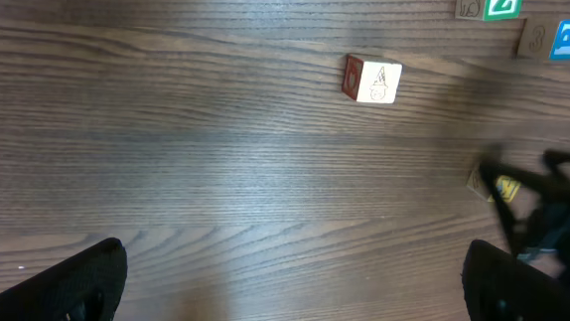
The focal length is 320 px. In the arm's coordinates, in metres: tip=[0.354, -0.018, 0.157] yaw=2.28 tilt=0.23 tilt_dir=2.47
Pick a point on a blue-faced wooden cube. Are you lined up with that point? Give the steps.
Blue-faced wooden cube: at (554, 37)
Going straight down, the gripper lands at: (239, 101)
Gap right in the image ≈ 0.242 m
Gap up in the image ≈ 0.047 m
Image right, in the arm's axes = (cos(yaw), sin(yaw)) = (cos(2.28), sin(2.28)) = (-0.651, 0.759)
Image up, in the arm's axes = (-sin(yaw), cos(yaw)) = (-0.759, -0.651)
Move = gap right × image right + gap up × image up = 0.242 × (-0.651, 0.759) + 0.047 × (-0.759, -0.651) = (-0.193, 0.153) m
New position = tip + move = (0.354, -0.018) + (-0.193, 0.153) = (0.161, 0.135) m
Length of the move = √((-0.193)² + 0.153²) = 0.246 m
Lined up (within 0.02 m)? 0.246 ≥ 0.02, so no
